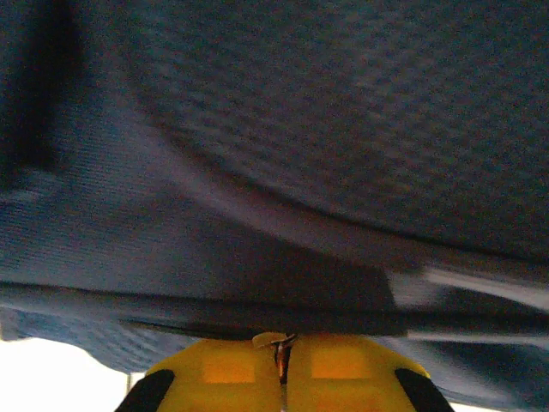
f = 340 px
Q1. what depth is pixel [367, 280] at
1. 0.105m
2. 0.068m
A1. 2.

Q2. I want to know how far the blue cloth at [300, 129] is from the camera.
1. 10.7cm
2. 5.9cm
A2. 2.

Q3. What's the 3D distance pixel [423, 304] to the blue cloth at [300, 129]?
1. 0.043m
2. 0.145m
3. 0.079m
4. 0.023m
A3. 1.

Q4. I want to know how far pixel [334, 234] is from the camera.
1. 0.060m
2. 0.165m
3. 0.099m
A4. 1.

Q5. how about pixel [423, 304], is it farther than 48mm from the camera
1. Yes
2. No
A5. 1.

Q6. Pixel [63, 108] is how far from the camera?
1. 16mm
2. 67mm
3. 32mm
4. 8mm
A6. 2.

